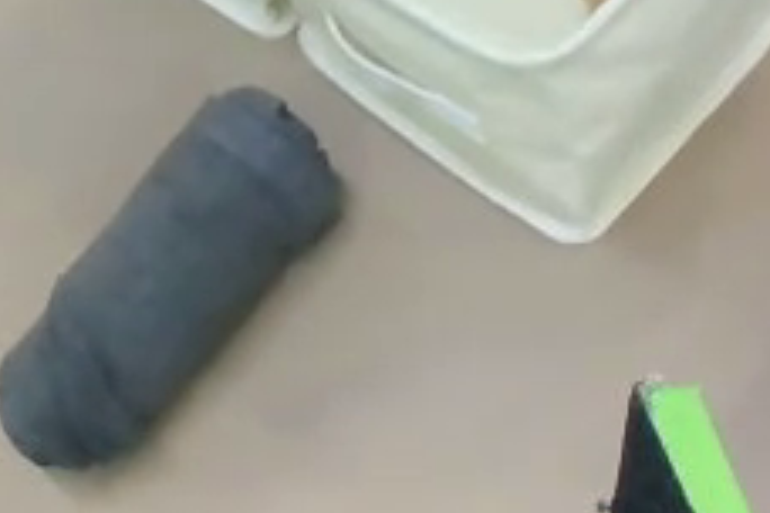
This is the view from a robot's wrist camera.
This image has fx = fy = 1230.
- 2 inches wide hole, the dark grey roll pass or not
- no
- Roughly how long would you say the dark grey roll is? A rough figure will do.
- roughly 8 inches
- Tell me how far into the scene the dark grey roll sits, measured from the camera. A rough figure will do.
- roughly 23 inches
